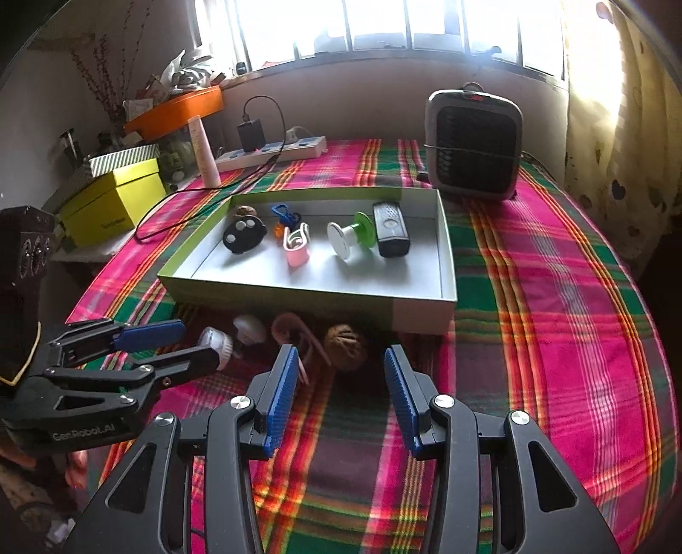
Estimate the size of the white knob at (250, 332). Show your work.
True size ≈ 2.1 cm
Edge pixels: (246, 314), (253, 345)
Apparent size = √((253 − 246)² + (345 − 314)²) = 32 px
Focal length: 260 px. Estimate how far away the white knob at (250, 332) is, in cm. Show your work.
Depth = focal length × true size / apparent size = 260 × 2.1 / 32 = 17.1 cm
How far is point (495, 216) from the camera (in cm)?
25.5
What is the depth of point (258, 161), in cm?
47.1
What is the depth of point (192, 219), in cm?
34.9
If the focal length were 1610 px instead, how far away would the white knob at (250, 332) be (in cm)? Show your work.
Depth = focal length × true size / apparent size = 1610 × 2.1 / 32 = 105.7 cm
